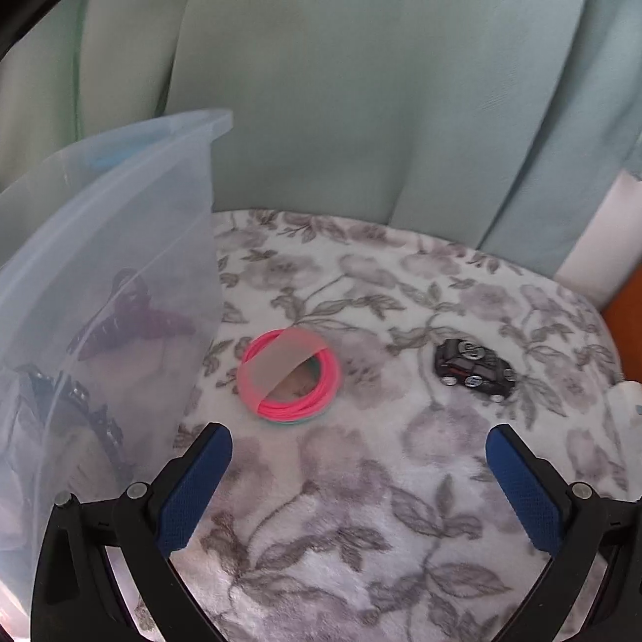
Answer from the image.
Query: What depth does the camera see the black toy car at? No need to be exact.
Result: about 209 millimetres
Query: In this picture, how far from the camera is the purple hair clip? No need to be exact.
Result: about 106 millimetres
Query: Could you tell me whether the black toy car would fit into a gap 19 millimetres wide? Return a boolean.
Result: false
Query: Between the black toy car at column 474, row 368 and the floral blanket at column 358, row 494, what's the distance? No need to be exact.
Result: about 120 millimetres
